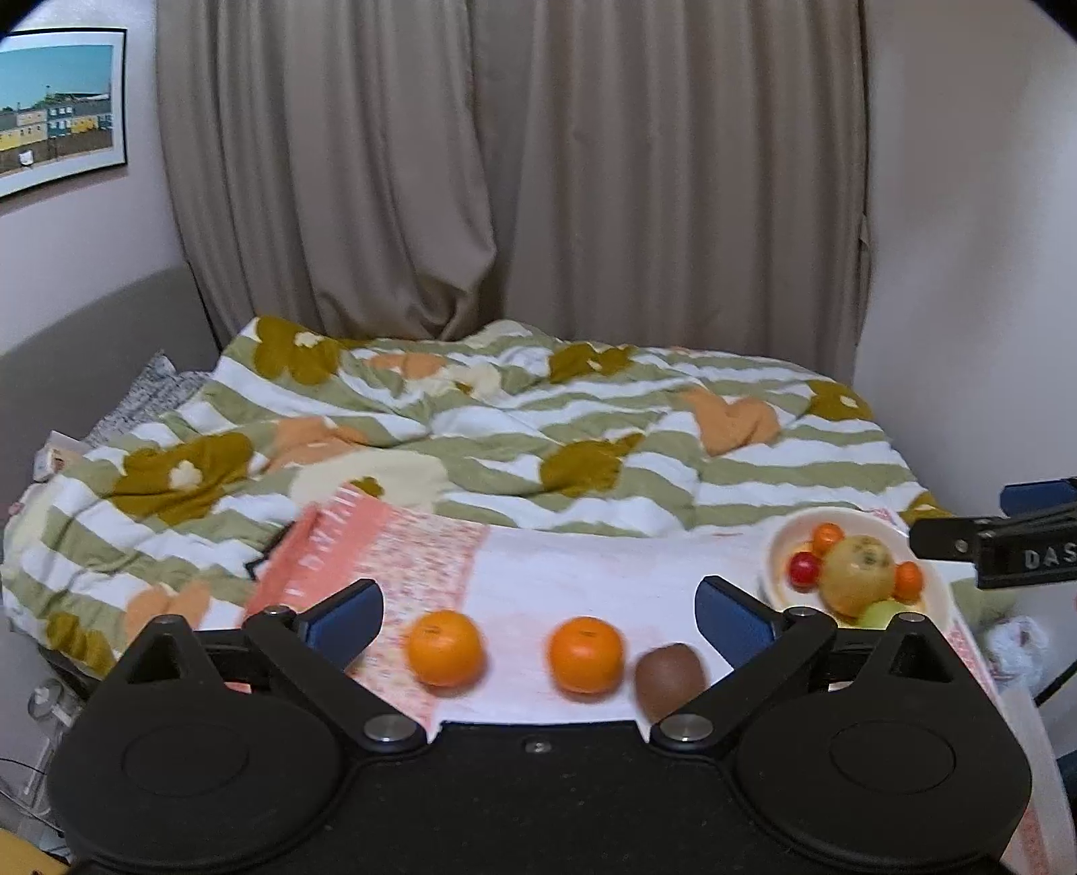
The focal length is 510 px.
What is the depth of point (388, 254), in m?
1.292
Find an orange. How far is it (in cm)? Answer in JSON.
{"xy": [585, 651], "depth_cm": 32.6}
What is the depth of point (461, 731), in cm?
6.2
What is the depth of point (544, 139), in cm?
114.3
